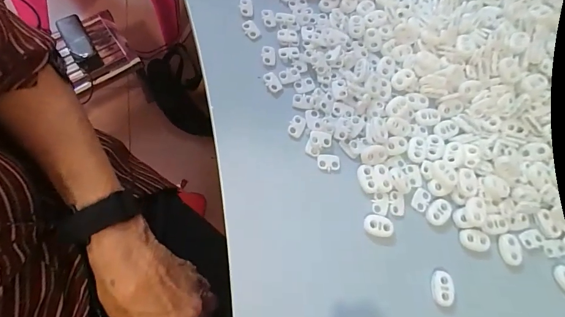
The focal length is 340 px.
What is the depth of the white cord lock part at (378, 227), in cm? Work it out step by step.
Opposite edges: (363, 226), (393, 226)
Physical size ≈ 2.2 cm
Size in the image = 393 − 363 = 30 px
Distance from the camera = focal length × physical size / size in the image = 340 × 2.2 / 30 = 24.9 cm
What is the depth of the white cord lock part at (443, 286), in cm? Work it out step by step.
Opposite edges: (440, 269), (445, 308)
Physical size ≈ 2.7 cm
Size in the image = √((445 − 440)² + (308 − 269)²) = 39 px
Distance from the camera = focal length × physical size / size in the image = 340 × 2.7 / 39 = 23.5 cm
